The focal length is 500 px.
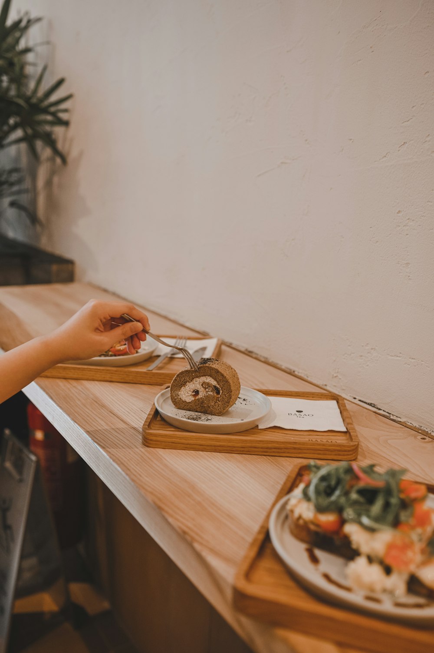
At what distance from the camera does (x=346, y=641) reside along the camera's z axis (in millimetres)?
518

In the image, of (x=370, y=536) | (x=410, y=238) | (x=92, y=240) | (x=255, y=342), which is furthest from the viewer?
(x=92, y=240)

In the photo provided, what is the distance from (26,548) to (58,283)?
3.94 feet

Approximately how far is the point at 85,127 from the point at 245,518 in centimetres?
215

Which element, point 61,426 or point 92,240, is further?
point 92,240

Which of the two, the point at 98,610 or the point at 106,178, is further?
the point at 106,178

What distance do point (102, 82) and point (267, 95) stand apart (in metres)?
1.10

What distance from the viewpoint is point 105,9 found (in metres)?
2.09

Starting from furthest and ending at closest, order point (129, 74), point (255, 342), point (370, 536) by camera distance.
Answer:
1. point (129, 74)
2. point (255, 342)
3. point (370, 536)

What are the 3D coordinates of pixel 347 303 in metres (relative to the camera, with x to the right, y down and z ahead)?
(0.32, -0.06, 1.22)

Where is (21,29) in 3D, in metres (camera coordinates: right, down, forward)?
(-1.01, -1.54, 2.59)

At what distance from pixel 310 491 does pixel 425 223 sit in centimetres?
66

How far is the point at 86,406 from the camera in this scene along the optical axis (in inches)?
42.2

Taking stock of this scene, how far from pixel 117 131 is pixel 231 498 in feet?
5.83

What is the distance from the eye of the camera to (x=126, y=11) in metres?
1.94

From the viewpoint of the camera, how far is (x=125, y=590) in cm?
165

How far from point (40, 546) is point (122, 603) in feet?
1.12

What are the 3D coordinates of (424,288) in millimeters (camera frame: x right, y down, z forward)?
(433, -80, 1041)

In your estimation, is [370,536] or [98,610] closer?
[370,536]

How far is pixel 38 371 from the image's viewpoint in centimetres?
97

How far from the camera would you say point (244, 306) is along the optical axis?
155 cm

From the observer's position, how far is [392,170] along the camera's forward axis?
3.52 feet

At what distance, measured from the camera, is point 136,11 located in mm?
1885
